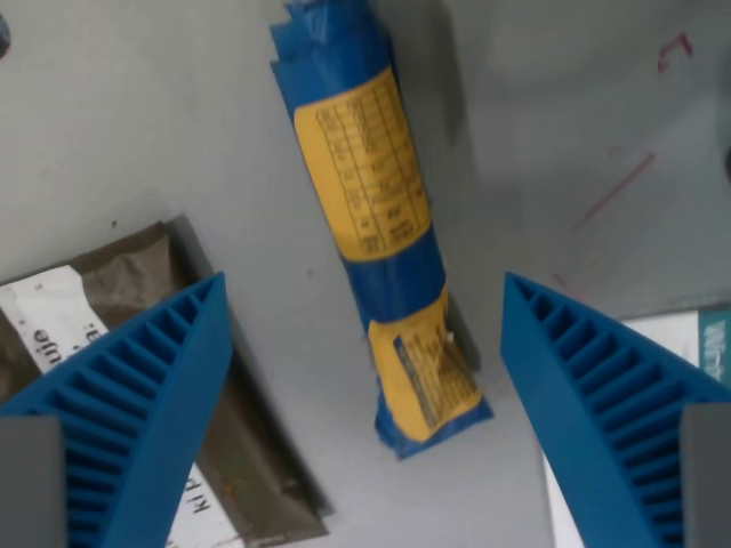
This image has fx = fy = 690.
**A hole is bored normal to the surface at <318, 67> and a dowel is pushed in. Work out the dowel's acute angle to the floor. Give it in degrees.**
68°

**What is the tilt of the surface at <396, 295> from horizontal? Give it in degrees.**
3°

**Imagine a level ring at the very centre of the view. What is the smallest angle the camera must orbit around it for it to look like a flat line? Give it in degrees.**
67°

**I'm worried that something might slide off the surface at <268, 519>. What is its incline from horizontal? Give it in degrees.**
4°

